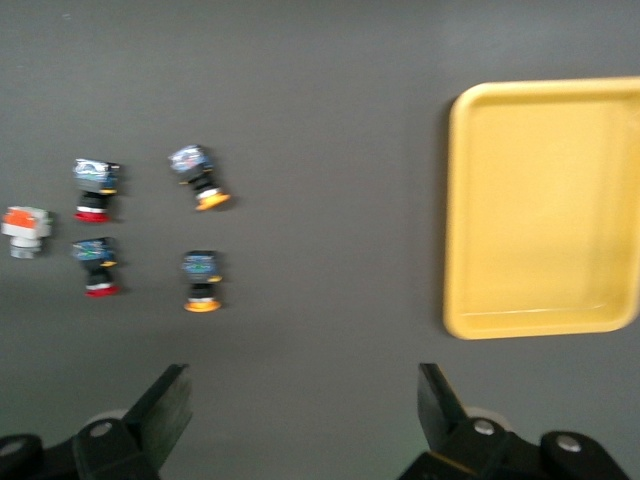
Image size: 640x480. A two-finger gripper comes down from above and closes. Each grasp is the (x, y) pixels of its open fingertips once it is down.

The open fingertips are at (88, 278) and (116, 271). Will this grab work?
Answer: Yes

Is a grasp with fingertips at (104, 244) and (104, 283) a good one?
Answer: No

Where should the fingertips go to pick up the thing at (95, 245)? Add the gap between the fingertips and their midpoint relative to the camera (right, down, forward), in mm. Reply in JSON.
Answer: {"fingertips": [[75, 264], [130, 259]], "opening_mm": 76, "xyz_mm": [-297, 27, 519]}

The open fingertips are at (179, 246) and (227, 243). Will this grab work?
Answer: No

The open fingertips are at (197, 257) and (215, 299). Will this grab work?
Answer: No

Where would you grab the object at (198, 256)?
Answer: [[182, 279], [229, 278]]

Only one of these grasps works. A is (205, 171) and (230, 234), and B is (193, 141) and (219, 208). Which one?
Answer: B

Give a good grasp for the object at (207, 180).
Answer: [[182, 187], [221, 167]]

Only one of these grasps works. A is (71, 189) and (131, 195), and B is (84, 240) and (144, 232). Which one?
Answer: A

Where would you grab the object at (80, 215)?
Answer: [[97, 154], [97, 223]]

